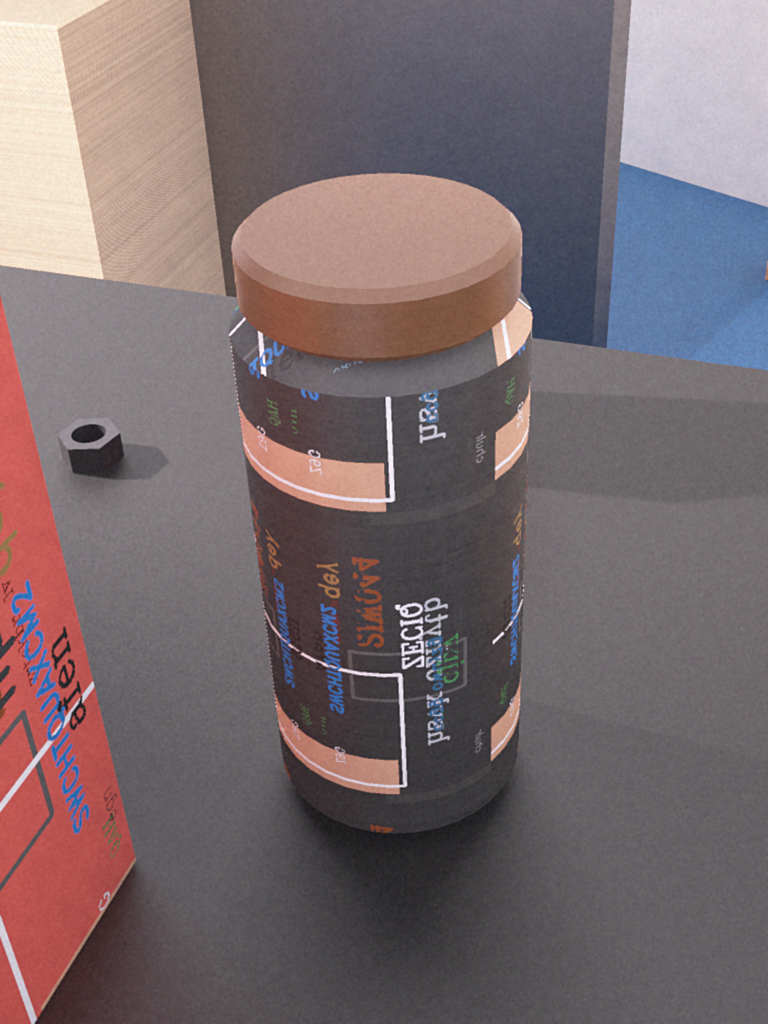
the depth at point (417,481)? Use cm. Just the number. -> 25.2
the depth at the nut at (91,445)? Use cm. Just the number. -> 44.9
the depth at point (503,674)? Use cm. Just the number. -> 30.0
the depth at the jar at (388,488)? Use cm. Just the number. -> 25.3
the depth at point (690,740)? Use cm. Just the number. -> 34.2
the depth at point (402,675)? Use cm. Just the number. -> 28.3
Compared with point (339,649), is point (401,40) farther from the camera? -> Yes.
